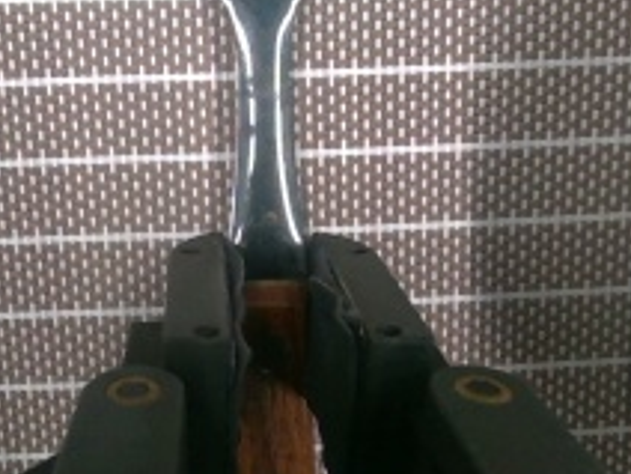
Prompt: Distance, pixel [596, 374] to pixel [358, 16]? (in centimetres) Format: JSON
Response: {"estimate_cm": 7.5}

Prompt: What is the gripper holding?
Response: It is holding a utensil with a wooden handle and a shiny metal neck.

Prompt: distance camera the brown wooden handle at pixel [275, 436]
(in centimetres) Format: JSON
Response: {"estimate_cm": 9.1}

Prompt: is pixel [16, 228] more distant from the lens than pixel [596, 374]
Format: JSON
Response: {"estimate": false}

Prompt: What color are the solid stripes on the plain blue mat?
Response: The mat isn't plain blue; it is brownish with a woven pattern, and its stripes are white.

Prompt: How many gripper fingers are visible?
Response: There are two gripper fingers visible.

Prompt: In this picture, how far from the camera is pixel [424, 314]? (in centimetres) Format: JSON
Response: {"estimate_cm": 11.6}

